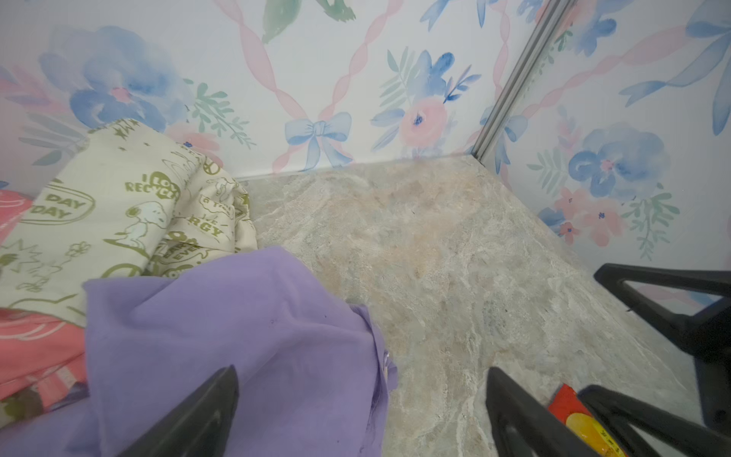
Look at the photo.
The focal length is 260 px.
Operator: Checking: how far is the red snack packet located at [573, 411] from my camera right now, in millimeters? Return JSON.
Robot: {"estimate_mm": 322}
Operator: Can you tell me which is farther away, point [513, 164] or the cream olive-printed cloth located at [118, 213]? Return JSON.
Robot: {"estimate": "point [513, 164]"}
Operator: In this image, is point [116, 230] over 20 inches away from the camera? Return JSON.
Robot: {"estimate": false}
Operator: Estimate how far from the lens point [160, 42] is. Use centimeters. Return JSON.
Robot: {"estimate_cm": 34.7}
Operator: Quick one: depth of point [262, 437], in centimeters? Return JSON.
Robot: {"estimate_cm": 21.0}
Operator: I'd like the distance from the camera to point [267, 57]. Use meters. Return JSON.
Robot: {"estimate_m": 0.410}
